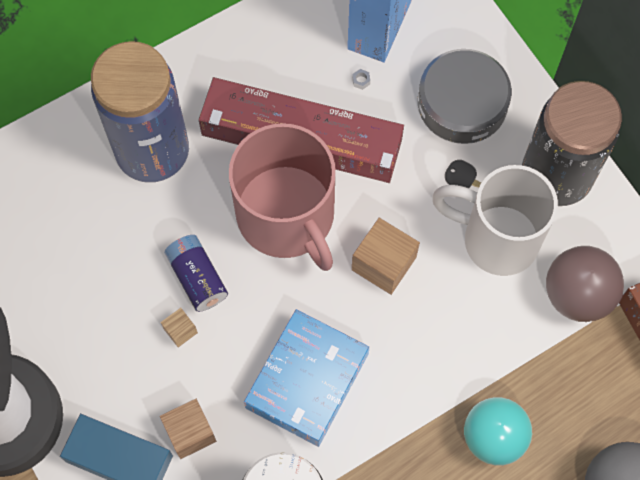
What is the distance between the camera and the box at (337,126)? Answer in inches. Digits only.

46

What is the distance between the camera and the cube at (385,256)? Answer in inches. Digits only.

44

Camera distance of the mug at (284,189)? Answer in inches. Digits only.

46

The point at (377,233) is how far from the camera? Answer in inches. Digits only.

44

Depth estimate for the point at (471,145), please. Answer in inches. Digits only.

47

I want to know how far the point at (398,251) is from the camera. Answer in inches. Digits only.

44

